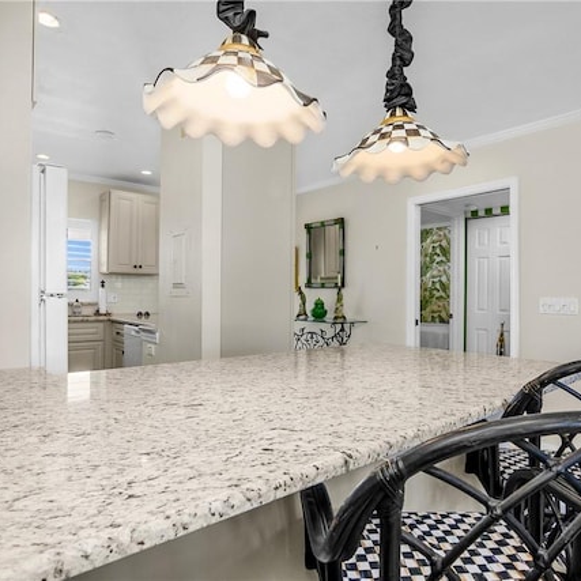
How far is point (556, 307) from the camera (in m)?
3.20
